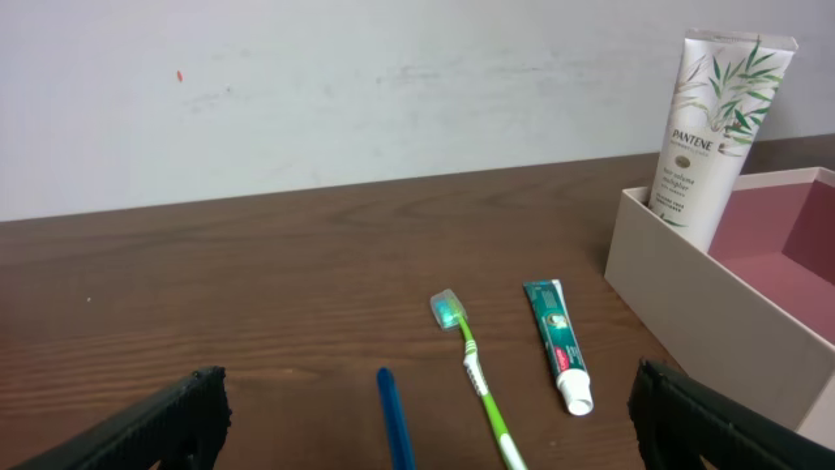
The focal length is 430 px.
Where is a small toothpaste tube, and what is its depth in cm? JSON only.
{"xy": [543, 291], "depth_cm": 36.7}
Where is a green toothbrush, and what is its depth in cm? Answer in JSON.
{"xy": [448, 308], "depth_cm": 36.3}
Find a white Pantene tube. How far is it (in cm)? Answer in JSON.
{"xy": [735, 63], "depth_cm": 25.9}
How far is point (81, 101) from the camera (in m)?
0.528
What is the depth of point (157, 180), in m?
0.591
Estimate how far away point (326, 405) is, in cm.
29.8
